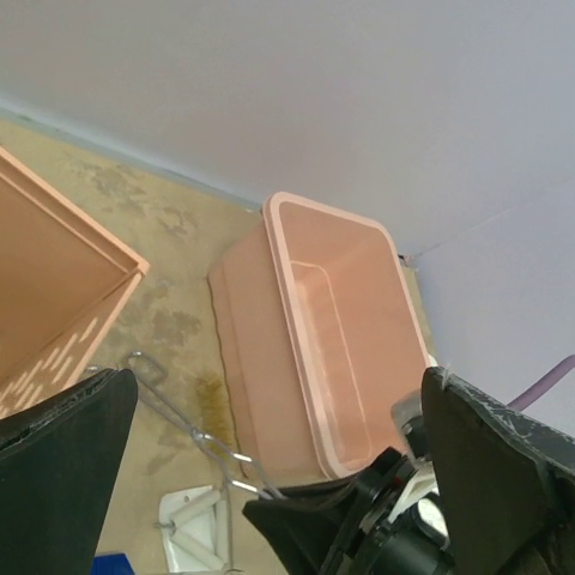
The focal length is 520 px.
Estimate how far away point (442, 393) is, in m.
0.127
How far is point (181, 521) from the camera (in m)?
0.464
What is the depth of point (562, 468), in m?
0.076
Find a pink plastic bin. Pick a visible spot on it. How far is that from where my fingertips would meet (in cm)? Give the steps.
Where the fingertips would meet: pixel (275, 379), depth ≈ 14.8 cm
Pink plastic bin: pixel (318, 322), depth ≈ 69.9 cm
Ahead = object depth − fingertip depth = 69.9 − 14.8 = 55.1 cm
Right of the fingertips ≈ 2.9 cm
Down from the fingertips ≈ 1.6 cm
Distance = √(ahead² + right² + down²) = √(55.1² + 2.9² + 1.6²) = 55.2 cm
